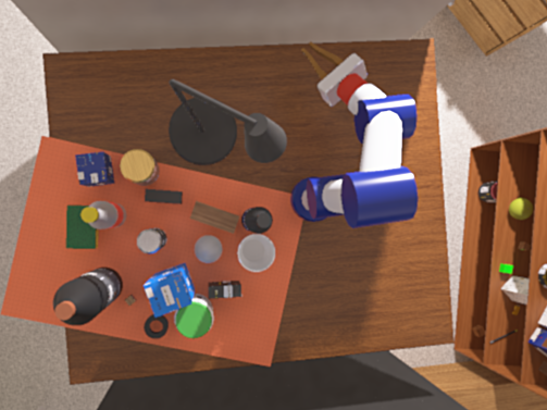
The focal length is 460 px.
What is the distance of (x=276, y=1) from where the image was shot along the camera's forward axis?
1067 mm

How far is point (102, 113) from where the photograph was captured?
110.1 centimetres

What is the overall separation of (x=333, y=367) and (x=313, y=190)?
865mm

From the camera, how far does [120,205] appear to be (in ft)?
3.573

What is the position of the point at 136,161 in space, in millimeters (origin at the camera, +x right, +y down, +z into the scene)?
(-300, -95, 1002)

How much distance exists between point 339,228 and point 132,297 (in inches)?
21.20

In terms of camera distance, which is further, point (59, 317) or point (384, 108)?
point (384, 108)

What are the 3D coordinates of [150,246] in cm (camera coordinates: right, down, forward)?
(-26.4, 8.9, 97.8)

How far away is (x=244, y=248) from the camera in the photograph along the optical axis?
113.6 cm

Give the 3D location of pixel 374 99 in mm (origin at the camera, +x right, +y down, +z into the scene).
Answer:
(188, -196, 874)

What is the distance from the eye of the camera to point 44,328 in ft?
5.934

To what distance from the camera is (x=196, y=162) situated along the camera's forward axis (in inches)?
43.81

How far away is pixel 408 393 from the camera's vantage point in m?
1.309

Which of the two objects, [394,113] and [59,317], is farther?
[394,113]

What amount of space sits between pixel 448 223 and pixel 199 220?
1.350 meters

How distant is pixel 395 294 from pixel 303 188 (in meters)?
0.366

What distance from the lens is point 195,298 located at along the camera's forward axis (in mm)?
1049

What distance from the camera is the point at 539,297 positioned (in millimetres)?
1626

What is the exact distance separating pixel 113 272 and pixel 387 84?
826mm

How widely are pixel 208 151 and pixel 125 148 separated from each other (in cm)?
20.0
